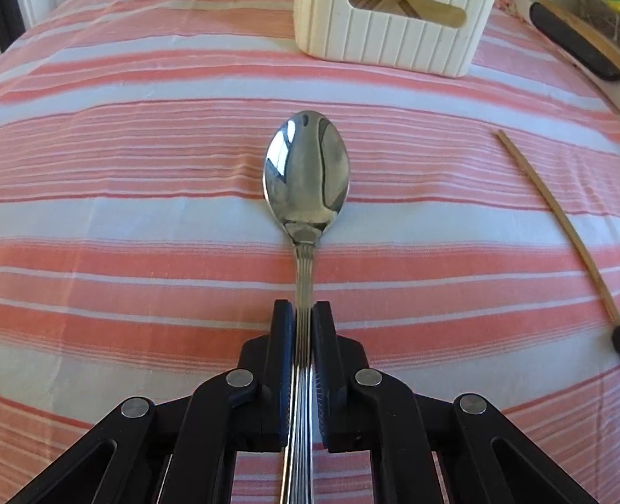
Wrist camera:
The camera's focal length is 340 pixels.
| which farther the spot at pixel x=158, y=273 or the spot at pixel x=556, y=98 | The spot at pixel x=556, y=98. |
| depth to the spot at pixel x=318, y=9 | 20 cm. |
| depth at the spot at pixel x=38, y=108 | 18 cm. |
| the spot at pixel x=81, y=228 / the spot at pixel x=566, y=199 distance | 30 cm. |
